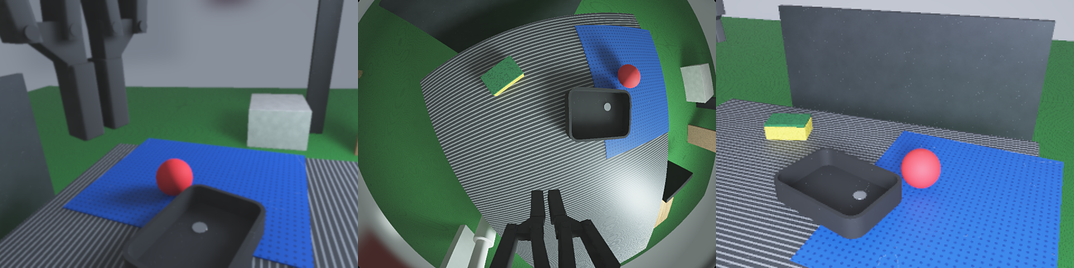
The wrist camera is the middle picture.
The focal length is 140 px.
For the coin @ [607, 107] and the sponge @ [502, 76], how much farther from the camera is the first, in cm?
5.3
point [581, 243] or the tray @ [595, 114] nearer to camera
tray @ [595, 114]
Does the camera see point [636, 252] from a shorter distance than the ball @ [629, 76]?
no
How far is point [686, 155] from where the picture was taken, in cm?
132.0
So is point [420, 196] further from the camera than 58 cm, would you say?
yes
Distance from camera to point [499, 187]: does it exceed 26 cm?
yes
Could you tell me how far apart the ball @ [629, 76] and the tray @ [595, 114] really are, in cm?
14.0
